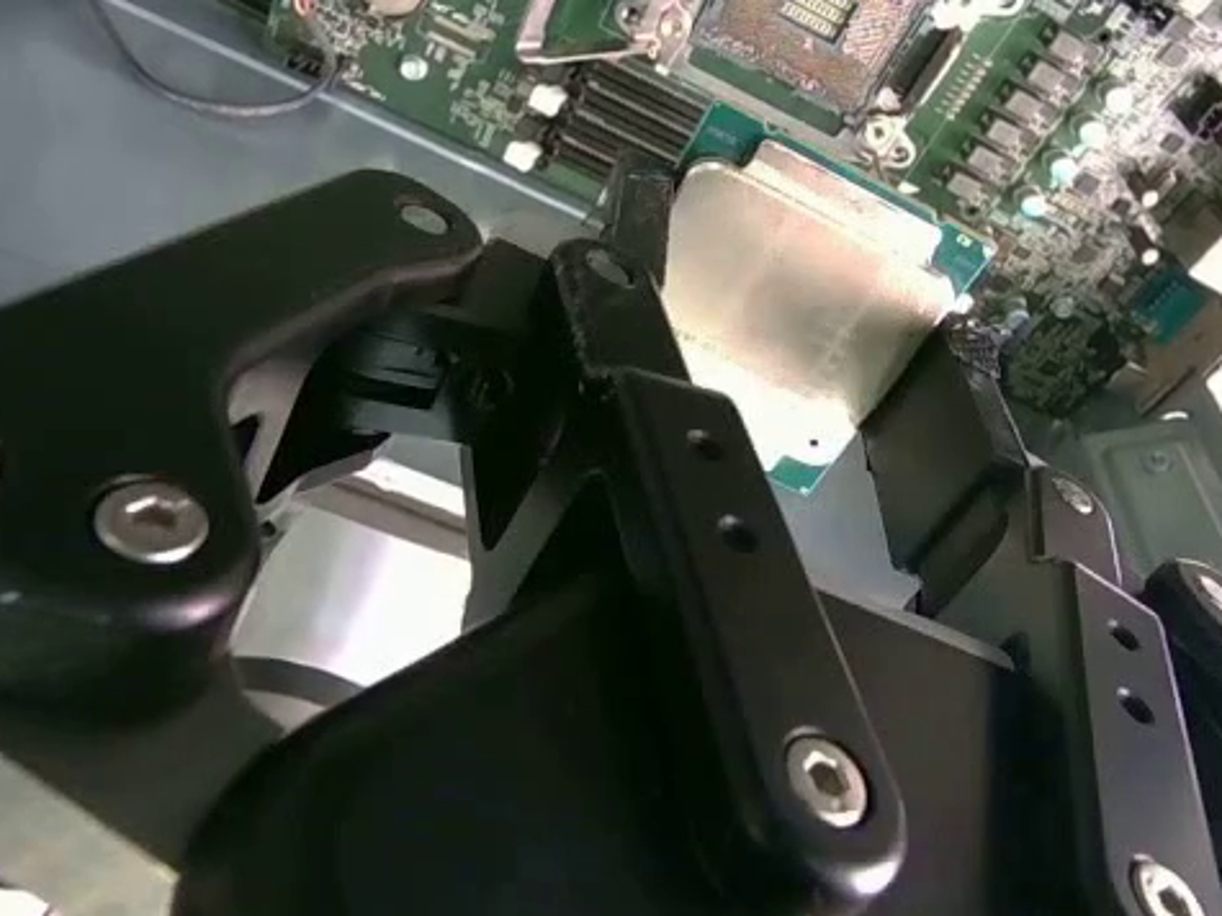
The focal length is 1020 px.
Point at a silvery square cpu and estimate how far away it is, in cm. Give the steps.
Pixel: (801, 310)
Edges: (679, 188), (896, 374)
Size in the image = √((896 − 679)² + (374 − 188)²) = 286 px
Actual size ≈ 4.2 cm
Depth = focal length × actual size ÷ size in the image = 1020 × 4.2 ÷ 286 = 15.0 cm
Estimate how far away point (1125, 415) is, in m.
0.351
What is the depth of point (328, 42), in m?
0.305
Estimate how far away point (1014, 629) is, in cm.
10.0
